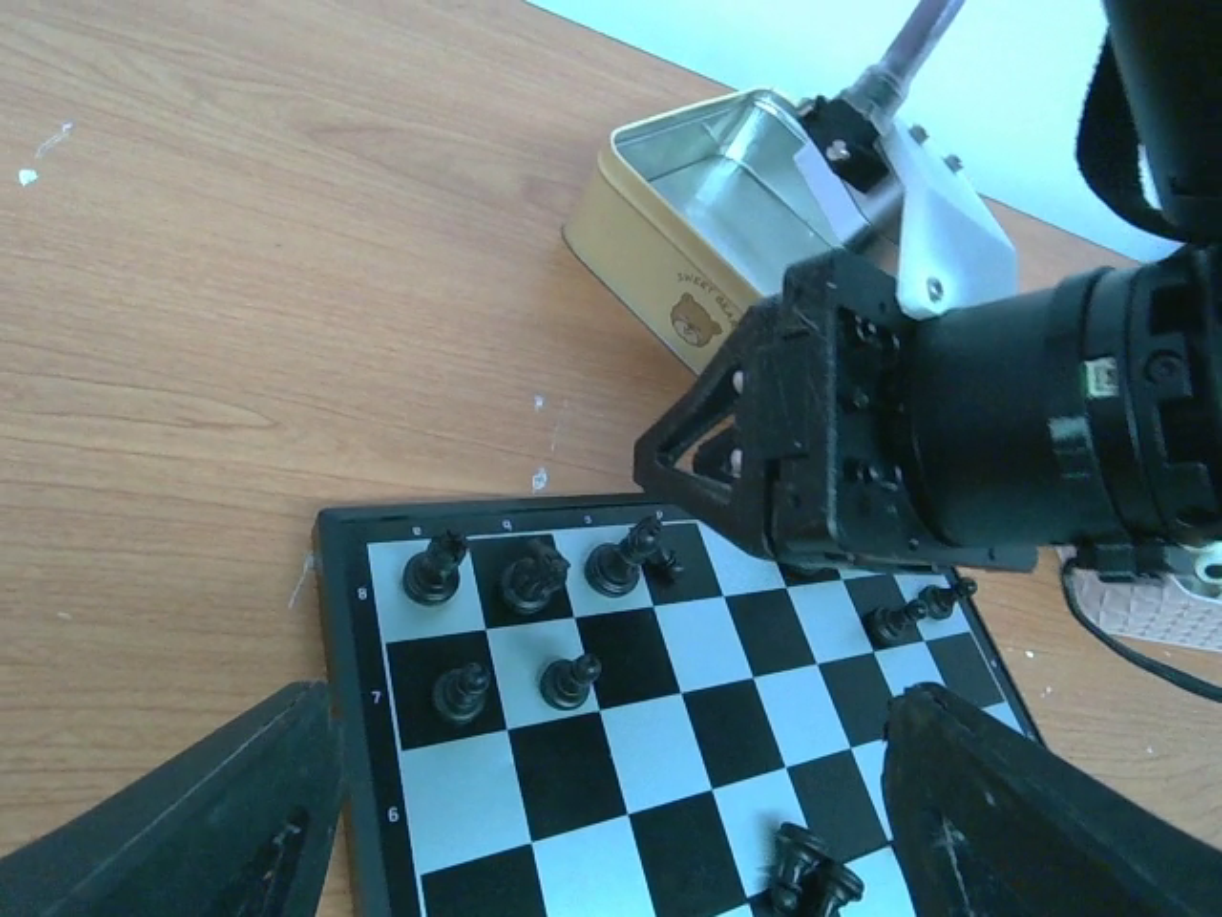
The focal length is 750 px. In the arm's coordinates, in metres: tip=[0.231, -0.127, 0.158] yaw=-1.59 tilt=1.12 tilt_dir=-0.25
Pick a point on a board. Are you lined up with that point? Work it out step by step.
Board: pixel (732, 717)
Where the gripper would land if lowered straight down: (399, 869)
Offset right in the picture ≈ 0.105 m
Offset up in the picture ≈ 0.053 m
Picture right, in the arm's axes = (cos(yaw), sin(yaw)) = (cos(-1.59), sin(-1.59)) = (-0.019, -1.000)
Picture up, in the arm's axes = (-sin(yaw), cos(yaw)) = (1.000, -0.019)
Move = offset right × picture right + offset up × picture up = 0.105 × (-0.019, -1.000) + 0.053 × (1.000, -0.019) = (0.051, -0.106) m
Target = tip + move = (0.231, -0.127) + (0.051, -0.106) = (0.282, -0.233) m
Distance to move = √(0.051² + (-0.106)²) = 0.118 m
Lined up (within 0.02 m)? 0.118 ≥ 0.02, so no
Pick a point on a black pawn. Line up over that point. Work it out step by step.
Black pawn: pixel (430, 574)
Where the gripper would land if lowered straight down: (399, 869)
Offset right in the picture ≈ -0.005 m, after correcting for the viewing angle (in raw pixels, the point is right of the landing spot)
Offset up in the picture ≈ 0.078 m
Picture right, in the arm's axes = (cos(yaw), sin(yaw)) = (cos(-1.59), sin(-1.59)) = (-0.019, -1.000)
Picture up, in the arm's axes = (-sin(yaw), cos(yaw)) = (1.000, -0.019)
Move = offset right × picture right + offset up × picture up = -0.005 × (-0.019, -1.000) + 0.078 × (1.000, -0.019) = (0.078, 0.004) m
Target = tip + move = (0.231, -0.127) + (0.078, 0.004) = (0.309, -0.123) m
Distance to move = √(0.078² + 0.004²) = 0.078 m
Lined up before moving (within 0.02 m)? 0.078 ≥ 0.02, so no
